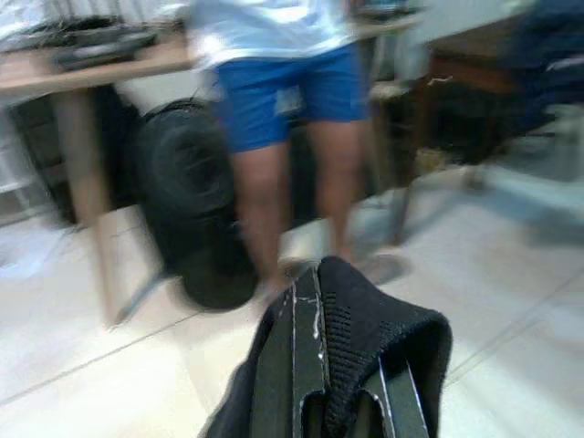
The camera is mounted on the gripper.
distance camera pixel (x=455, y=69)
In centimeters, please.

Close to 95.4 centimeters.

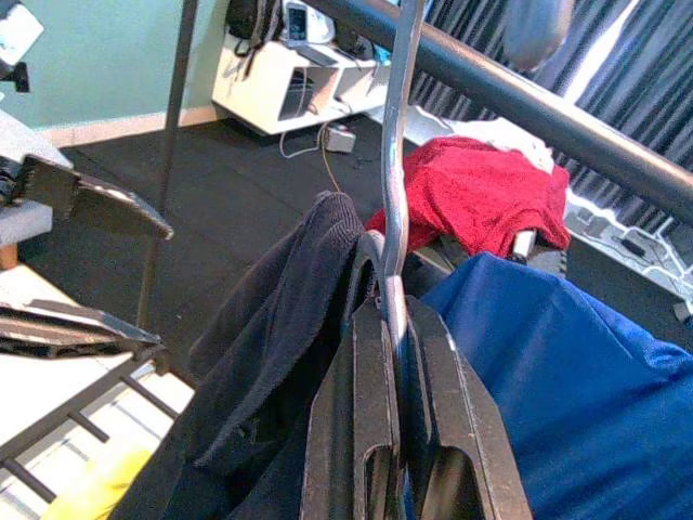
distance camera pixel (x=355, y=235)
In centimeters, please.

Close to 13.7 centimeters.

